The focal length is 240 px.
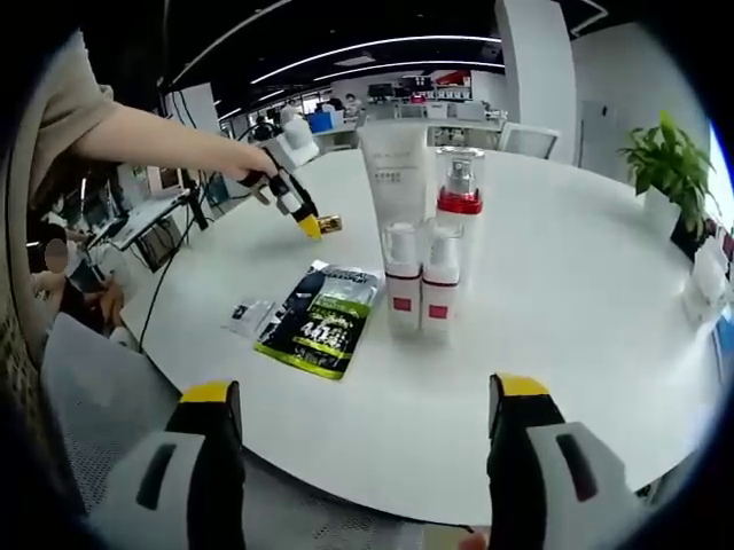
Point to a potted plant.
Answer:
(671, 173)

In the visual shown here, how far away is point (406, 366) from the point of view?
211mm

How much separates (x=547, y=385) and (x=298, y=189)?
0.473 m

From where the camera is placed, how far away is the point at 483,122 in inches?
86.88

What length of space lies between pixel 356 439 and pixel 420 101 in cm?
497.1

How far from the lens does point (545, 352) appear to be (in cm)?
18.5

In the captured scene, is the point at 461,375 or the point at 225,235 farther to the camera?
the point at 225,235

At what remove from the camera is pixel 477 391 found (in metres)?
0.177

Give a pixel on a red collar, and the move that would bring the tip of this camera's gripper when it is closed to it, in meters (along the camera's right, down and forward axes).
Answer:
(459, 202), offset (0.063, -0.113, 0.047)

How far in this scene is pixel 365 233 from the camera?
41.5 centimetres

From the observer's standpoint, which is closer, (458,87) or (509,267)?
(509,267)

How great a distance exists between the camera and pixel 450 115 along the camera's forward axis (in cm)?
235.8

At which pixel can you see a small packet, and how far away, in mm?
(250, 314), 296 mm

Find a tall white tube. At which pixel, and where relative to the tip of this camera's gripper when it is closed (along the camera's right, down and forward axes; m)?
(397,173), offset (0.017, -0.142, 0.064)

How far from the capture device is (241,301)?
0.319 metres

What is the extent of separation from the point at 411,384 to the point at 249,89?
6026 mm

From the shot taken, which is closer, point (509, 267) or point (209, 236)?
point (509, 267)

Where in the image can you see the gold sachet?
(330, 224)

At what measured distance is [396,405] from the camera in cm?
18.3

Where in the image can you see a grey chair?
(92,378)

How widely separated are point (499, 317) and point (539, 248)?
0.588 ft

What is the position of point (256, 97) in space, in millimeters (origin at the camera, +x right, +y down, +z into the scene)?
(-2420, -3964, 3919)

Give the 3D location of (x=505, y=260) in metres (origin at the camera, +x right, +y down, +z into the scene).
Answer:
(0.200, -0.020, 0.303)
